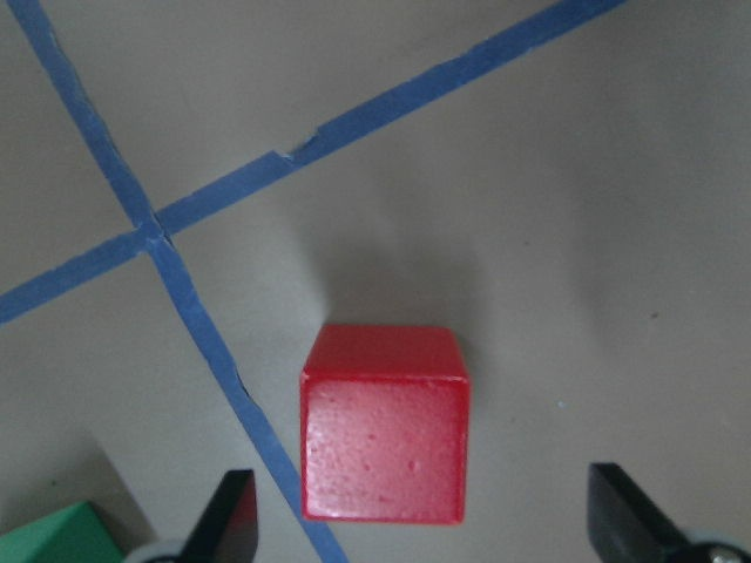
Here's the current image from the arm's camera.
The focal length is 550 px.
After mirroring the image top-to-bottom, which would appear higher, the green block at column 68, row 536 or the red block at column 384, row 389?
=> the green block
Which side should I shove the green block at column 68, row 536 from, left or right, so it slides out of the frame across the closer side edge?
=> right
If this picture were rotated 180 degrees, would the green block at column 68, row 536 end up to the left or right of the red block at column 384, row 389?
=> right
